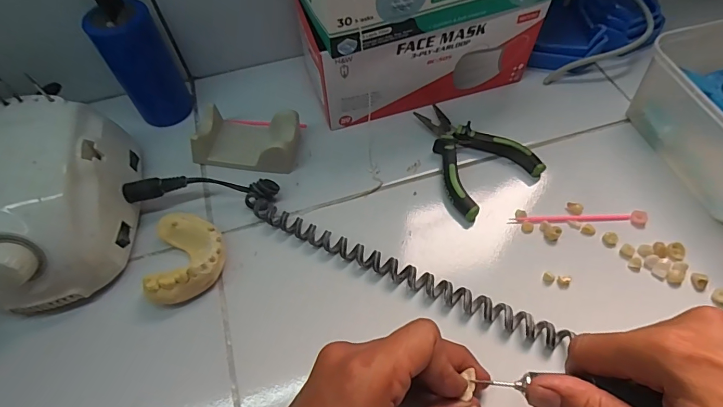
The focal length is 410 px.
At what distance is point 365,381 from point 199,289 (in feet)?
0.516

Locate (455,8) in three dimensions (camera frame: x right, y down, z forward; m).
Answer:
(0.071, -0.148, 0.312)

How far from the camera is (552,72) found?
403 mm

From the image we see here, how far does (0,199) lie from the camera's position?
0.851ft

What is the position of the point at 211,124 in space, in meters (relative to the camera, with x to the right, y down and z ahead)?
(-0.133, -0.070, 0.363)

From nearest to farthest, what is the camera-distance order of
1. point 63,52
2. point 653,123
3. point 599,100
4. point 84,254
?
point 84,254
point 653,123
point 599,100
point 63,52

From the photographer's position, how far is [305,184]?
1.164 ft

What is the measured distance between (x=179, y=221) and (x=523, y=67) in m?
0.337

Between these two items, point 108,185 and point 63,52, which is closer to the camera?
point 108,185

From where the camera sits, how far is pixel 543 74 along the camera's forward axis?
0.406 m

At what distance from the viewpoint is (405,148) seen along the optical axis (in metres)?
0.366

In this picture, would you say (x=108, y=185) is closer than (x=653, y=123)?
Yes

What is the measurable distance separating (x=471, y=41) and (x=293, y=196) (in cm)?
19.9

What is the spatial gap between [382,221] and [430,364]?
0.132m

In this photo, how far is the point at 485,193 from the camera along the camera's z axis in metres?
0.345

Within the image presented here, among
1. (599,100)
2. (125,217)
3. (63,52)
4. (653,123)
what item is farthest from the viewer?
(63,52)

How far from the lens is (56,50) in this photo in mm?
440

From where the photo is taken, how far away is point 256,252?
1.047ft

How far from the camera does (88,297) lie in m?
0.295

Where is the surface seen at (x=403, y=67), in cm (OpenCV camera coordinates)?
(3.5, -11.3, 34.3)

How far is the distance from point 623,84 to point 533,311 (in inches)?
10.43

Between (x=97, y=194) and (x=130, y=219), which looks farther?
(x=130, y=219)

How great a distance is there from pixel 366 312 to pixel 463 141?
6.69 inches
